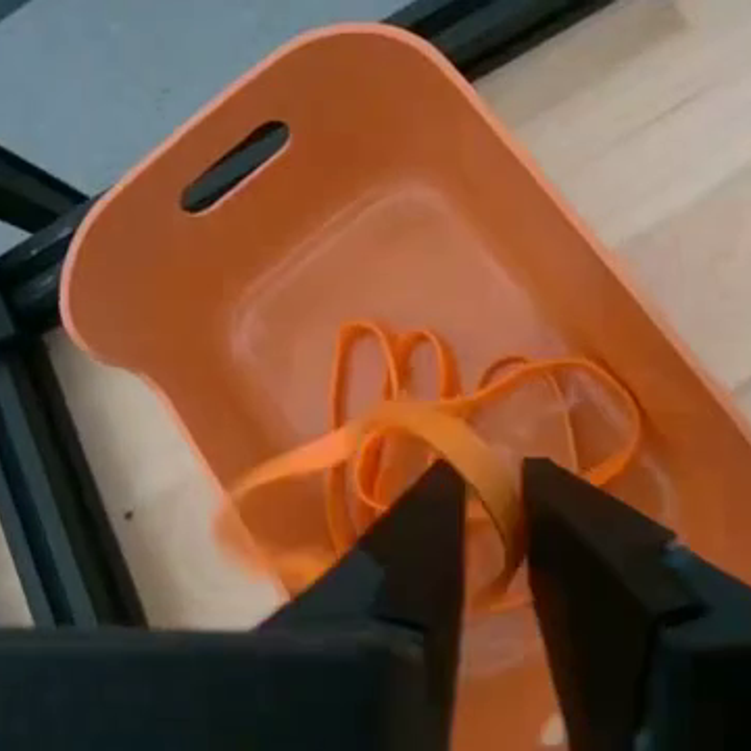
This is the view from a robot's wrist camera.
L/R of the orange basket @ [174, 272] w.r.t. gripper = Left
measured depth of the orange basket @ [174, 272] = 17.3 centimeters
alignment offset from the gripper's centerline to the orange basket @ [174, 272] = Left 7.6 centimeters, up 2.3 centimeters
